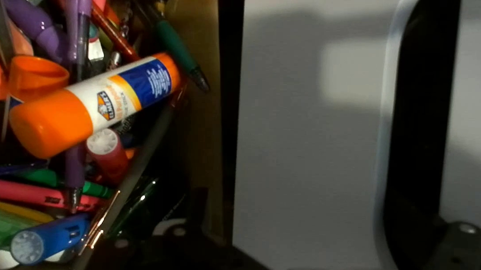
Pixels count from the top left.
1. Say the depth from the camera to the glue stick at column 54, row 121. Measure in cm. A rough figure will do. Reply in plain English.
From where the picture was taken, the glue stick at column 54, row 121 is about 15 centimeters away.
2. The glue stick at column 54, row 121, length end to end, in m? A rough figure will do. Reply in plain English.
The maximum extent of the glue stick at column 54, row 121 is roughly 0.10 meters.
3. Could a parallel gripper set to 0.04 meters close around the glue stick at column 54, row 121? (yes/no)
yes
